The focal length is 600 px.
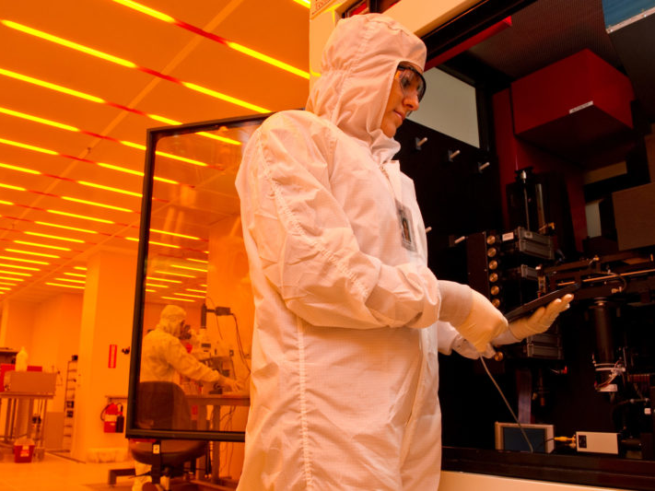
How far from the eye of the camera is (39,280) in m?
11.1

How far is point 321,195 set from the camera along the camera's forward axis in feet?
3.77

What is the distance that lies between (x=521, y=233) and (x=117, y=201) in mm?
5470

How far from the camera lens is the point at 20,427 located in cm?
953

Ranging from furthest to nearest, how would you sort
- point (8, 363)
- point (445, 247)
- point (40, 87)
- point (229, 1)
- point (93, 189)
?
point (8, 363) → point (93, 189) → point (40, 87) → point (229, 1) → point (445, 247)

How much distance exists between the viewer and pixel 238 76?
4270mm

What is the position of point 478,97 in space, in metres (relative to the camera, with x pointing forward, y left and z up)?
(2.90, -0.71, 0.70)

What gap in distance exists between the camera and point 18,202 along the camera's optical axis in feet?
22.4

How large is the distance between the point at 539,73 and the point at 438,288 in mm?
2112

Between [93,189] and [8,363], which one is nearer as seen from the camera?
[93,189]

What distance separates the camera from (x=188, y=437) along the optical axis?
2.13 m

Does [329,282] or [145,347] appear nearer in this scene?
[329,282]

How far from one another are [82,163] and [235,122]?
13.0 feet

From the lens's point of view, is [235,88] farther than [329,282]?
Yes

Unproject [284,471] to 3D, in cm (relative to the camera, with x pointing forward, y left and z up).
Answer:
(104, 8, -39)

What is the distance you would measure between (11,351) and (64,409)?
1460 mm

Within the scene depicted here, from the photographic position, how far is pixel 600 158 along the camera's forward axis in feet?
9.75

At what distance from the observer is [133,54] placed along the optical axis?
3973 millimetres

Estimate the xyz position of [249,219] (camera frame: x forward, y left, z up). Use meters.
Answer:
(1.28, 0.17, 0.06)

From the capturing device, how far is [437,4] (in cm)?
177

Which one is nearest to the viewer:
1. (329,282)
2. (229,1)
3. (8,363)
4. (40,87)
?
(329,282)

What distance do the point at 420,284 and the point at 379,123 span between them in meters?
0.46

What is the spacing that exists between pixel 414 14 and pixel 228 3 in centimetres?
196
